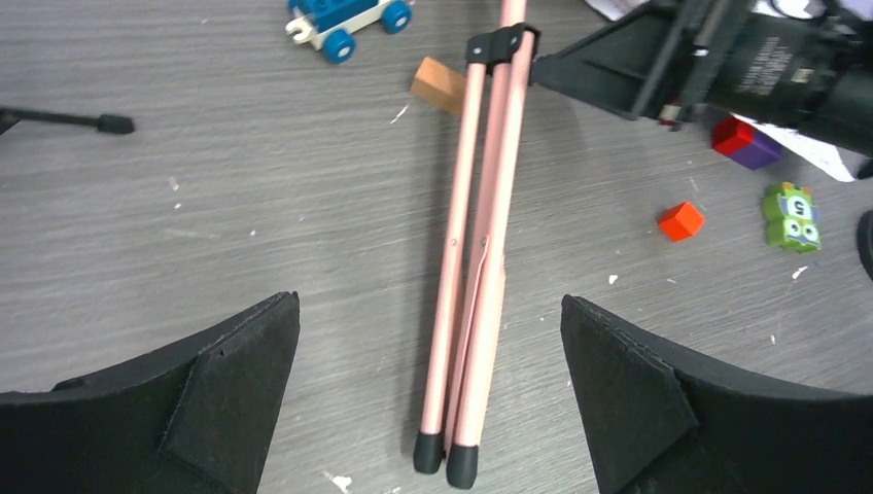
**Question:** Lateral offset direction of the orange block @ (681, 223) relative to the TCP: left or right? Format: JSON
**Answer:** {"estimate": "right"}

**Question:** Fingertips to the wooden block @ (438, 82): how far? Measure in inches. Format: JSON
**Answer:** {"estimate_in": 11.1}

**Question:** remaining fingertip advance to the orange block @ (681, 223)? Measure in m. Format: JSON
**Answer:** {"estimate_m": 0.200}

